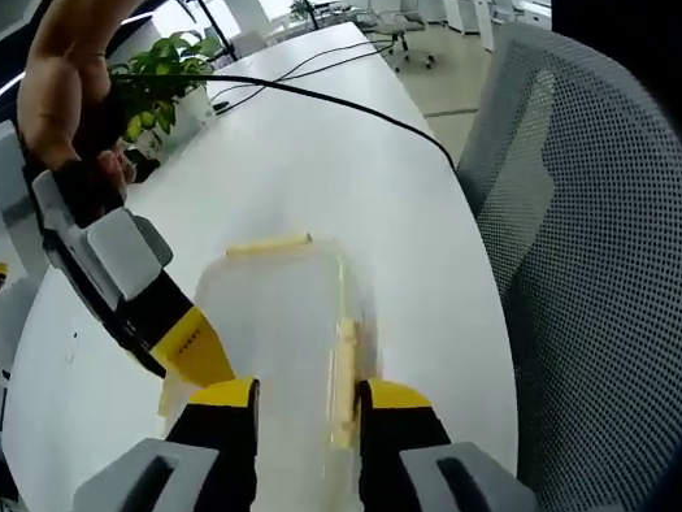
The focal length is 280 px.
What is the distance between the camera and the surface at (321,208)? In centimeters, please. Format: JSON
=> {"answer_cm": 28.4}
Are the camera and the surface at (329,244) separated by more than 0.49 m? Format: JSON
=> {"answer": false}
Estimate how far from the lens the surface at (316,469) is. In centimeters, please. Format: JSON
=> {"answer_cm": 14.2}
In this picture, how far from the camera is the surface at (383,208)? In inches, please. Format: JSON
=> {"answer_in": 10.3}
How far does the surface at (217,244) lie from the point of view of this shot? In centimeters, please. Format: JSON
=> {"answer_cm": 29.9}
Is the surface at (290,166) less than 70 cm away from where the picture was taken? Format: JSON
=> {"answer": true}
